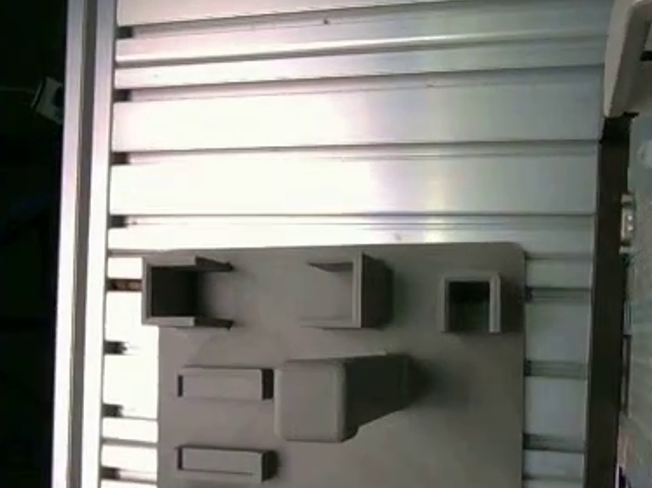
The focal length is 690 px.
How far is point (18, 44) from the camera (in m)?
1.330
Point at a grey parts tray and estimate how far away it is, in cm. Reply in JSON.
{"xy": [340, 387], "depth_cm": 24.5}
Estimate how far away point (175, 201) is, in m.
0.424
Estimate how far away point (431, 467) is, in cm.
37.8
